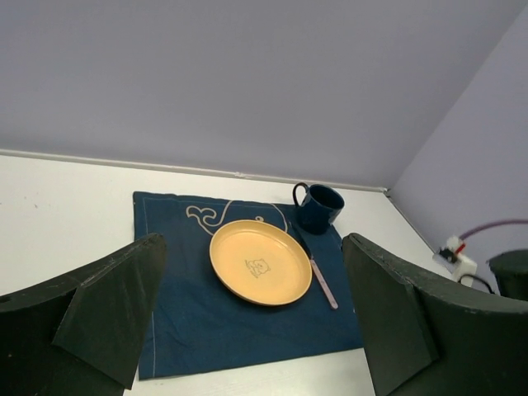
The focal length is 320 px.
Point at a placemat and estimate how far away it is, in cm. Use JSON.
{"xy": [204, 330], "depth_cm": 47.6}
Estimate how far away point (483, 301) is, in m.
0.067
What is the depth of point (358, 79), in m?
0.774
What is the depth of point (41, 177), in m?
0.597
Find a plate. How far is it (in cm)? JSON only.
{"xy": [257, 260], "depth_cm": 62.1}
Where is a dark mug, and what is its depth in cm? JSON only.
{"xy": [322, 205], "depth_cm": 70.8}
